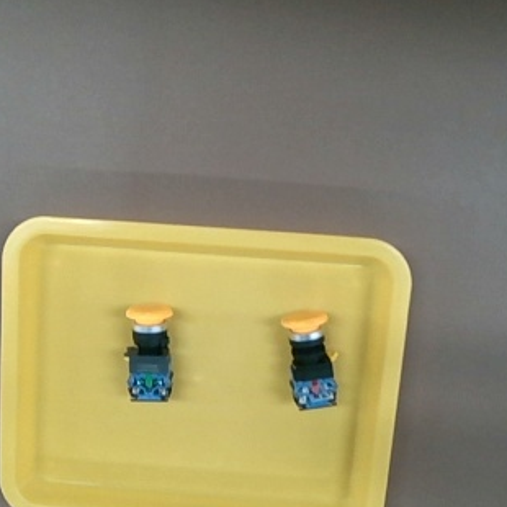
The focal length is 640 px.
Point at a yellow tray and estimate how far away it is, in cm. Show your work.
Location: (36, 450)
Opposite edges: (0, 365), (398, 395)
Span in the image = √((398 - 0)² + (395 - 365)²) = 399 px
Physical span ≈ 33.5 cm
Depth = focal length · physical span / span in the image = 640 · 33.5 / 399 = 53.7 cm
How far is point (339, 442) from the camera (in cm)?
56.2
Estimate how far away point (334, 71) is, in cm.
51.2
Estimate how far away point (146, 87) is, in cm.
52.1
